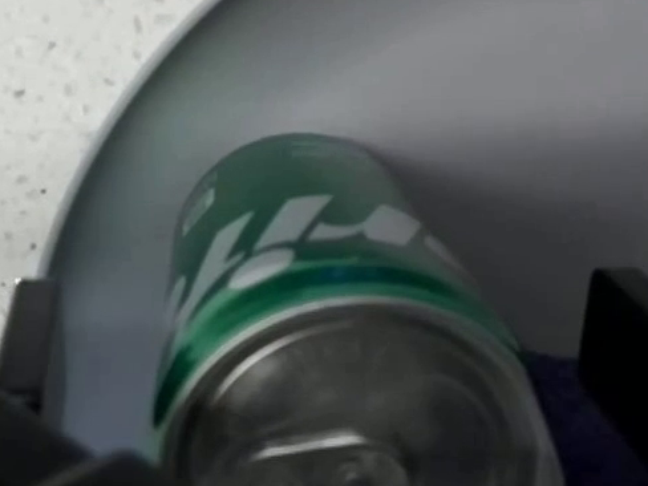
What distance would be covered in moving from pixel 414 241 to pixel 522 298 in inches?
3.86

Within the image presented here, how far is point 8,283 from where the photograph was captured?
9.03 inches

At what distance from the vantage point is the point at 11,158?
8.70 inches

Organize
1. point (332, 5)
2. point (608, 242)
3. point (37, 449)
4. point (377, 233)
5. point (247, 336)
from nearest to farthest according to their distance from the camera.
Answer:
point (37, 449) → point (247, 336) → point (377, 233) → point (332, 5) → point (608, 242)

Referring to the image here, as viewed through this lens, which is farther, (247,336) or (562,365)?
(562,365)

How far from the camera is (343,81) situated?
228 mm

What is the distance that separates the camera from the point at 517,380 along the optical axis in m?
0.143

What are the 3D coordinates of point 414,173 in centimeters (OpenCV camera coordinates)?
(2.0, -1.6, 23.6)

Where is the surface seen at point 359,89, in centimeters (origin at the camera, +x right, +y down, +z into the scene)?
(0.7, -3.5, 22.9)

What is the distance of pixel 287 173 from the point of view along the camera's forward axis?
194mm

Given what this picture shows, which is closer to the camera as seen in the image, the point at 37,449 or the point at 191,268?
the point at 37,449

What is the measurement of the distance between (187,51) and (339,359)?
10.7 centimetres

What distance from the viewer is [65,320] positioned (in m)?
0.232

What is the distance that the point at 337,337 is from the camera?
0.137m

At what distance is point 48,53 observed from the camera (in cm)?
21.5

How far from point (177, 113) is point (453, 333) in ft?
0.351

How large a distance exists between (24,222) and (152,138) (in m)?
0.037

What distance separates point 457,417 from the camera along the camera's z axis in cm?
14.2

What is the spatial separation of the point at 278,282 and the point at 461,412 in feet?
0.101

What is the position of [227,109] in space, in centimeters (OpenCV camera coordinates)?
(-2.2, -3.1, 22.5)

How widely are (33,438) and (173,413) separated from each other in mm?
33

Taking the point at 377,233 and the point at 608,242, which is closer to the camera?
the point at 377,233

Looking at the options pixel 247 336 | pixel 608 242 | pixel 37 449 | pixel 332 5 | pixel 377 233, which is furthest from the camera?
pixel 608 242
